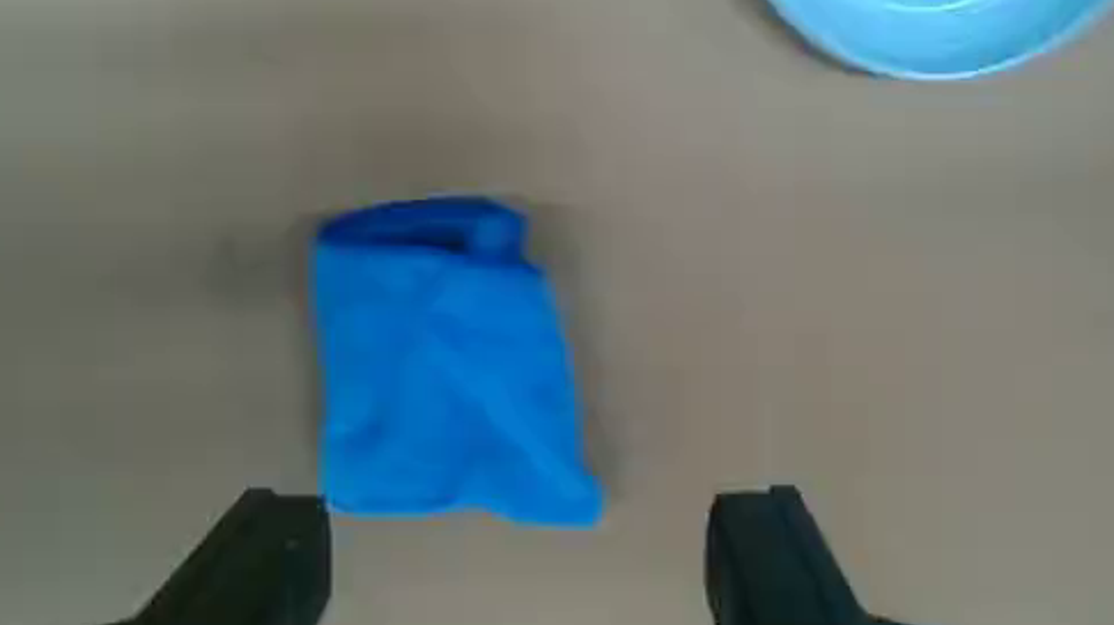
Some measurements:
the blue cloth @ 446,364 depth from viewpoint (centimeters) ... 41.5
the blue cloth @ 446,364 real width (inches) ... 4.6
